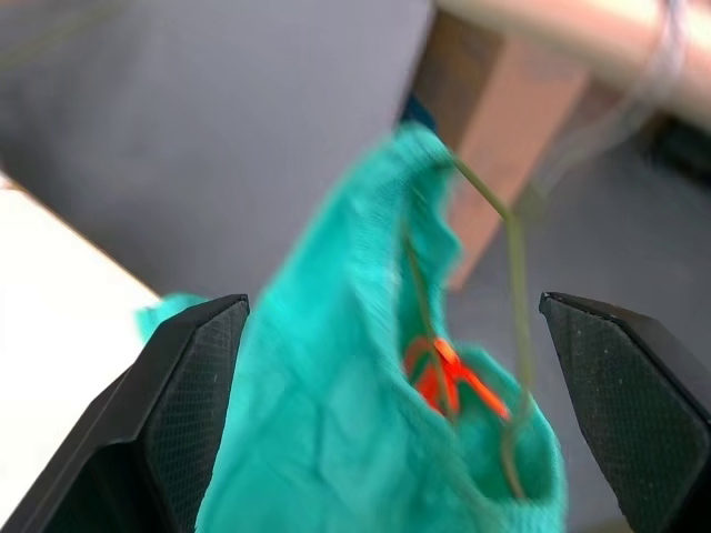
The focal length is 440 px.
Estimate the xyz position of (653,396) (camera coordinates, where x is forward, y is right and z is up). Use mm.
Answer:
(68, 47, -21)

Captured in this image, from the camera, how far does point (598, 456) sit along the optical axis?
0.284 ft

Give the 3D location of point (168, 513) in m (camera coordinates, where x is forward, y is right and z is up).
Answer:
(0.065, -0.028, -0.037)

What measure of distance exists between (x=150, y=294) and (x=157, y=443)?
0.33m

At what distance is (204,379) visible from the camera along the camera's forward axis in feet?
0.26

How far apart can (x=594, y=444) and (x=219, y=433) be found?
0.08 m

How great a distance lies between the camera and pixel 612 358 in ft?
0.26

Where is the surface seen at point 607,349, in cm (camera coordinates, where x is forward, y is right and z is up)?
(8.1, 4.8, -1.6)

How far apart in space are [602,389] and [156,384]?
79mm

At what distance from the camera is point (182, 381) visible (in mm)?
69

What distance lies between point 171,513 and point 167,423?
1.4 cm

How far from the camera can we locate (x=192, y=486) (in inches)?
2.83

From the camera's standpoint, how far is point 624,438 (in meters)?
0.08

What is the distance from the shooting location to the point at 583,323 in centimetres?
9.0

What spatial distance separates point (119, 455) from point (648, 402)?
0.08m

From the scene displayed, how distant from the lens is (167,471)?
0.06 metres

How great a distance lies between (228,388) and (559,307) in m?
0.08

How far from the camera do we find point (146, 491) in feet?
0.20
